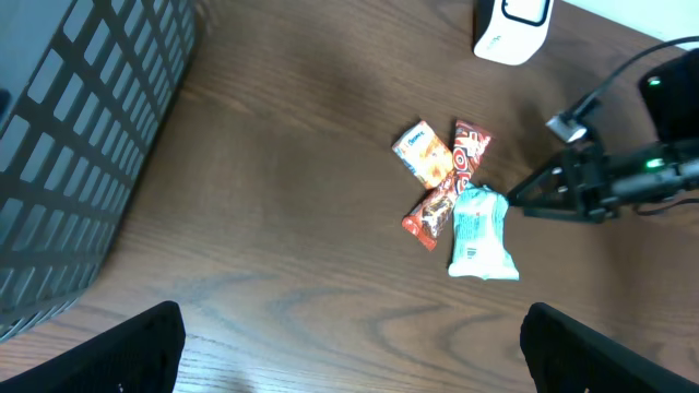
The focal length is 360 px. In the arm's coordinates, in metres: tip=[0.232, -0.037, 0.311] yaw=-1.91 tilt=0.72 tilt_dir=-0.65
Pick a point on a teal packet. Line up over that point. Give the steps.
Teal packet: at (482, 260)
Spot straight below the gripper: (275, 287)
Error right in the image ≈ 0.258 m
Error up in the image ≈ 0.035 m
Image right, in the arm's axes = (cos(yaw), sin(yaw)) = (cos(-1.91), sin(-1.91)) = (-0.333, -0.943)
Image up, in the arm's axes = (-sin(yaw), cos(yaw)) = (0.943, -0.333)
Move = error right × image right + error up × image up = 0.258 × (-0.333, -0.943) + 0.035 × (0.943, -0.333) = (-0.053, -0.255) m
New position = tip + move = (0.232, -0.037) + (-0.053, -0.255) = (0.179, -0.292) m
Length of the move = √((-0.053)² + (-0.255)²) = 0.260 m
Already lined up (within 0.02 m)? 0.260 ≥ 0.02, so no
